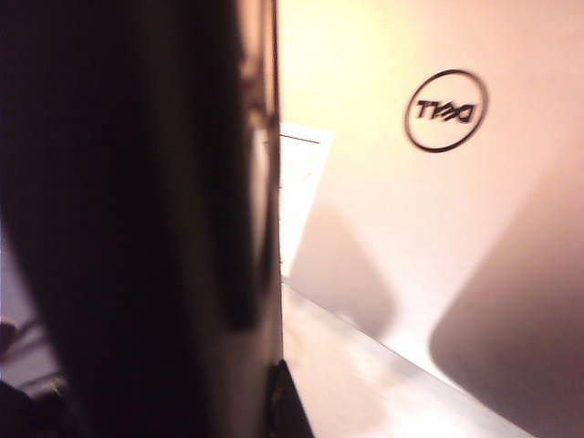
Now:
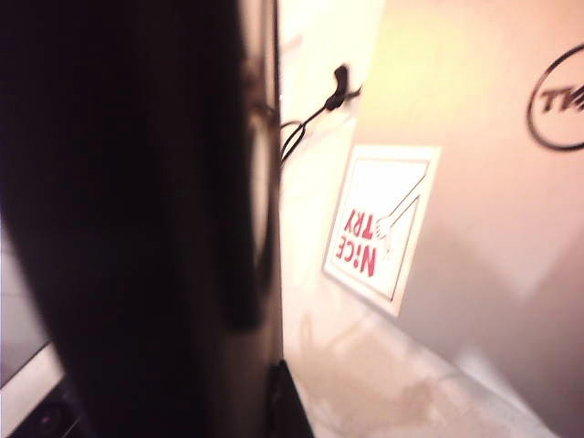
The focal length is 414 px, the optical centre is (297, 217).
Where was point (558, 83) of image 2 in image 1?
[431, 96]
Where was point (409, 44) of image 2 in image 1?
[305, 30]
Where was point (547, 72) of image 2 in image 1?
[422, 85]
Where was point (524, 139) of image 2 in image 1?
[400, 137]
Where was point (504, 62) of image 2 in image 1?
[389, 69]
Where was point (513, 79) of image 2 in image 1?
[395, 85]
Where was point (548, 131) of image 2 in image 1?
[420, 134]
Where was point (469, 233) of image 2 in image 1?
[353, 210]
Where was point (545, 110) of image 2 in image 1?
[418, 116]
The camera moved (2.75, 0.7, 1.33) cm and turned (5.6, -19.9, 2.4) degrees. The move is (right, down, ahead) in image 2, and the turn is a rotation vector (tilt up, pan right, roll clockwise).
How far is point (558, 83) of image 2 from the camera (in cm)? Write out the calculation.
In image 1: (431, 96)
Lens distortion: small
With the camera's turn undone = (431, 96) rotated by (-5.6, 19.9, -2.4) degrees = (606, 110)
Parallax in x = 606 − 558 = 48 px
Pixels from centre = 606 − 297 = 309 px
Depth = (focal length × move right − pixels from centre × move ahead) / parallax = (414 × 2.75 − 309 × 1.33) / 48 = (1138.5 − 410.97) / 48 = 727.53 / 48 = 15.2 cm
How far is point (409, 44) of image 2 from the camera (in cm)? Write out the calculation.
In image 1: (305, 30)
Lens distortion: small
With the camera's turn undone = (305, 30) rotated by (-5.6, 19.9, -2.4) degrees = (445, 63)
Parallax in x = 445 − 409 = 36 px
Pixels from centre = 445 − 297 = 148 px
Depth = (focal length × move right − pixels from centre × move ahead) / parallax = (414 × 2.75 − 148 × 1.33) / 36 = (1138.5 − 196.84) / 36 = 941.66 / 36 = 26.2 cm
